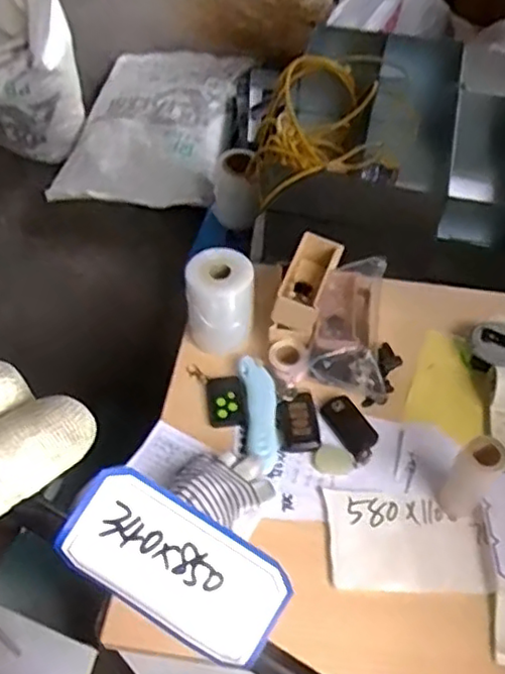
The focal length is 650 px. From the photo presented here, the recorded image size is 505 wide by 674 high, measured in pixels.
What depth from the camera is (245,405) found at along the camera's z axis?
705mm

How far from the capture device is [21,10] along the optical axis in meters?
1.64

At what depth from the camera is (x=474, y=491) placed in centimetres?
60.6

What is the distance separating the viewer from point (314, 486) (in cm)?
65.5

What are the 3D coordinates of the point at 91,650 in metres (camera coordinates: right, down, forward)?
(-0.222, 0.432, 0.855)

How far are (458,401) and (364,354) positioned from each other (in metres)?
0.13

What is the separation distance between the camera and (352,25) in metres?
1.88

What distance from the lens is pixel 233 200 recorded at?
5.295ft

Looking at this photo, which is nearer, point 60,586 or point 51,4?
point 60,586

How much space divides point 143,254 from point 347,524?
1291 mm

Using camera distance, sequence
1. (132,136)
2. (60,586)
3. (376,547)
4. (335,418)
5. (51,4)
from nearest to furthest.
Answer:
1. (376,547)
2. (335,418)
3. (60,586)
4. (51,4)
5. (132,136)

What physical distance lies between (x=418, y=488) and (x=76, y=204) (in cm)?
136.8

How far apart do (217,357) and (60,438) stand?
1.894 feet

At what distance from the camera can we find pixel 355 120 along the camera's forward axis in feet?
4.73

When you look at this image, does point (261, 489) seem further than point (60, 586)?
No

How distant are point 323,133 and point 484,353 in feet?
2.80

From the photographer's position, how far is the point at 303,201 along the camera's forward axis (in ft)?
4.55

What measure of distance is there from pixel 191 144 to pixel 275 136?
58.1cm

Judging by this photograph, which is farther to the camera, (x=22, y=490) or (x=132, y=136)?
(x=132, y=136)

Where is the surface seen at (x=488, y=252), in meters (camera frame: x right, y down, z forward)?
(0.502, -0.170, 1.418)

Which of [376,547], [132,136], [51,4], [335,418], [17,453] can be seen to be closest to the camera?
[17,453]

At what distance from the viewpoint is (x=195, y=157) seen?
185.6cm

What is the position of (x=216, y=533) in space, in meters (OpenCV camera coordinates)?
(-0.011, 0.058, 0.186)
